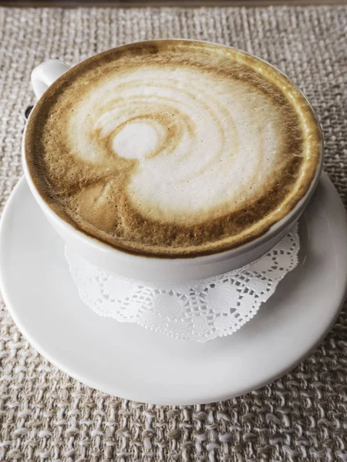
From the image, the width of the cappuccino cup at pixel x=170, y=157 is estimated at 11.3 centimeters.
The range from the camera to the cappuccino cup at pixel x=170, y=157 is 28.0 centimeters.
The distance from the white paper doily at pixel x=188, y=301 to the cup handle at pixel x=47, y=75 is 11.3 centimeters.
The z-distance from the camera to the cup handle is 31.5 centimeters.
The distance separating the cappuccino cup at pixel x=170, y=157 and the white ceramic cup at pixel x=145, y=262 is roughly 4.7 centimeters.
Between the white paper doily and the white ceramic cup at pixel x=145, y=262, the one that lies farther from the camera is the white paper doily.
